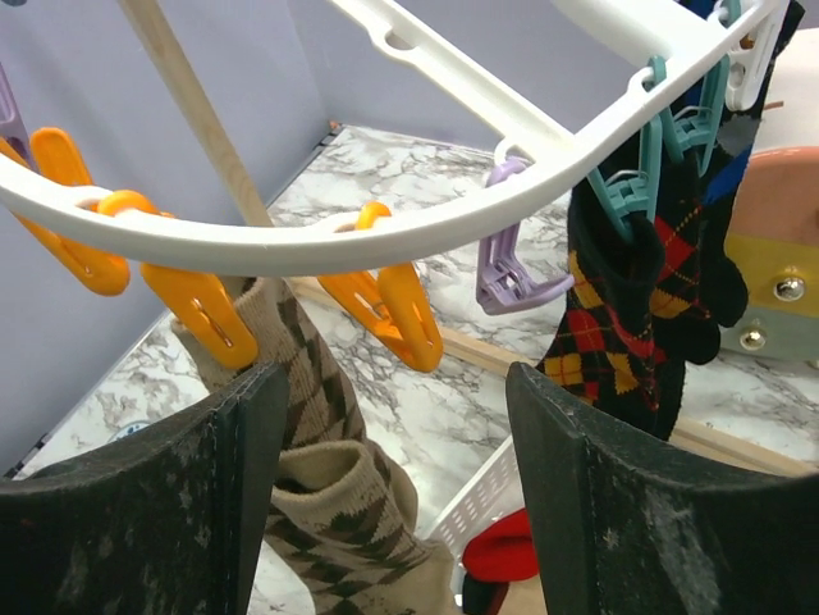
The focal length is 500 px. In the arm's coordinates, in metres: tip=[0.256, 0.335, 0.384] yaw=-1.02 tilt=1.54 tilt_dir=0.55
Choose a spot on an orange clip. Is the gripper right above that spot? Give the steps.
Orange clip: pixel (390, 304)
Going straight down, the gripper lands at: (478, 588)
Gap right in the picture ≈ 0.002 m
Gap up in the picture ≈ 0.018 m
Picture right, in the arm's axes = (cos(yaw), sin(yaw)) = (cos(-1.02), sin(-1.02)) = (0.523, -0.852)
Picture up, in the arm's axes = (-sin(yaw), cos(yaw)) = (0.852, 0.523)
Move = gap right × picture right + gap up × picture up = 0.002 × (0.523, -0.852) + 0.018 × (0.852, 0.523) = (0.016, 0.008) m
New position = tip + move = (0.256, 0.335) + (0.016, 0.008) = (0.272, 0.343) m
Distance to move = √(0.016² + 0.008²) = 0.018 m
Lined up (within 0.02 m)? 0.018 < 0.02, so yes
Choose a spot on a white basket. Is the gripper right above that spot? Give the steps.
White basket: pixel (490, 496)
Going straight down, the gripper lands at: (478, 588)
Gap right in the picture ≈ 0.018 m
Gap up in the picture ≈ 0.072 m
Picture right, in the arm's axes = (cos(yaw), sin(yaw)) = (cos(-1.02), sin(-1.02)) = (0.523, -0.852)
Picture up, in the arm's axes = (-sin(yaw), cos(yaw)) = (0.852, 0.523)
Move = gap right × picture right + gap up × picture up = 0.018 × (0.523, -0.852) + 0.072 × (0.852, 0.523) = (0.071, 0.022) m
New position = tip + move = (0.256, 0.335) + (0.071, 0.022) = (0.327, 0.357) m
Distance to move = √(0.071² + 0.022²) = 0.074 m
Lined up (within 0.02 m)? 0.074 ≥ 0.02, so no
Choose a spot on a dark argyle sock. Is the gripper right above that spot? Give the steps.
Dark argyle sock: pixel (598, 358)
Going straight down, the gripper lands at: (478, 588)
Gap right in the picture ≈ 0.101 m
Gap up in the picture ≈ 0.101 m
Picture right, in the arm's axes = (cos(yaw), sin(yaw)) = (cos(-1.02), sin(-1.02)) = (0.523, -0.852)
Picture up, in the arm's axes = (-sin(yaw), cos(yaw)) = (0.852, 0.523)
Move = gap right × picture right + gap up × picture up = 0.101 × (0.523, -0.852) + 0.101 × (0.852, 0.523) = (0.139, -0.033) m
New position = tip + move = (0.256, 0.335) + (0.139, -0.033) = (0.395, 0.302) m
Distance to move = √(0.139² + (-0.033)²) = 0.143 m
Lined up (within 0.02 m)? 0.143 ≥ 0.02, so no
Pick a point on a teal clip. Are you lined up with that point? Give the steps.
Teal clip: pixel (692, 128)
Going straight down, the gripper lands at: (478, 588)
Gap right in the picture ≈ 0.133 m
Gap up in the picture ≈ 0.126 m
Picture right, in the arm's axes = (cos(yaw), sin(yaw)) = (cos(-1.02), sin(-1.02)) = (0.523, -0.852)
Picture up, in the arm's axes = (-sin(yaw), cos(yaw)) = (0.852, 0.523)
Move = gap right × picture right + gap up × picture up = 0.133 × (0.523, -0.852) + 0.126 × (0.852, 0.523) = (0.177, -0.047) m
New position = tip + move = (0.256, 0.335) + (0.177, -0.047) = (0.433, 0.288) m
Distance to move = √(0.177² + (-0.047)²) = 0.183 m
Lined up (within 0.02 m)? 0.183 ≥ 0.02, so no
